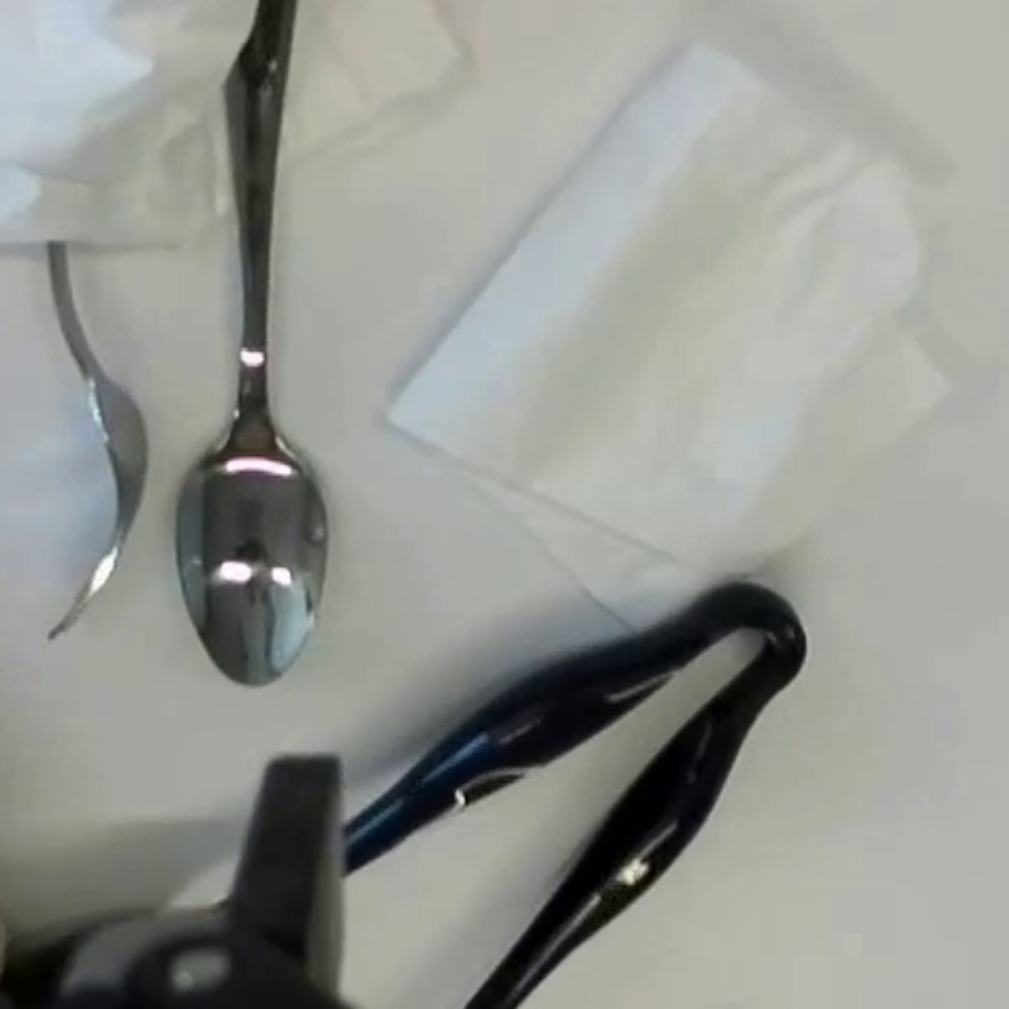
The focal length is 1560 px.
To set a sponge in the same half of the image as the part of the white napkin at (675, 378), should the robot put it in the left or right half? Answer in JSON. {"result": "right"}
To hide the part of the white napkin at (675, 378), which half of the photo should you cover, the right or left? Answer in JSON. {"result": "right"}
